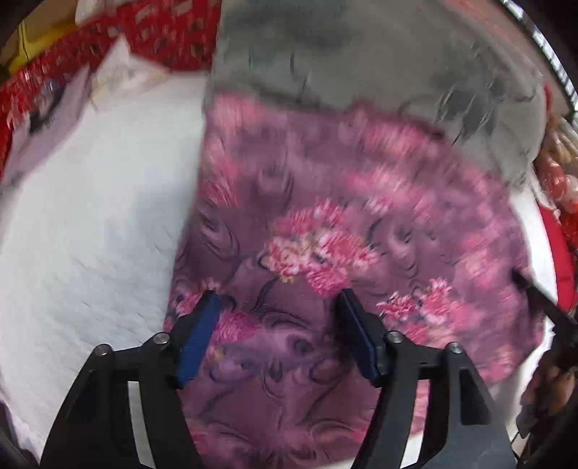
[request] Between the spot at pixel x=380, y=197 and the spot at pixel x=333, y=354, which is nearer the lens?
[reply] spot at pixel x=333, y=354
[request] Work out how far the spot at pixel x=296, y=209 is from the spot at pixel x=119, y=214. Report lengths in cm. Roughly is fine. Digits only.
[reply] 15
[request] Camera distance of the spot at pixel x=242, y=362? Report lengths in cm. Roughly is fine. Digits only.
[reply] 11
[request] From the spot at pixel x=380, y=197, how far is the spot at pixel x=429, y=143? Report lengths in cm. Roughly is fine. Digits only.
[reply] 13
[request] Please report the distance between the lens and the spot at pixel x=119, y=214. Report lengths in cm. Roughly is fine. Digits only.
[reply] 15
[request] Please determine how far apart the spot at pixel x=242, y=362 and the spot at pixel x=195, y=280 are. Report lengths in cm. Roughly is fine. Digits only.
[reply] 6
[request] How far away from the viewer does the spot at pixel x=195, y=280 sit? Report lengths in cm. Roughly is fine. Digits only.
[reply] 13
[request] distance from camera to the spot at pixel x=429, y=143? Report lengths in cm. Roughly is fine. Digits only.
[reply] 21
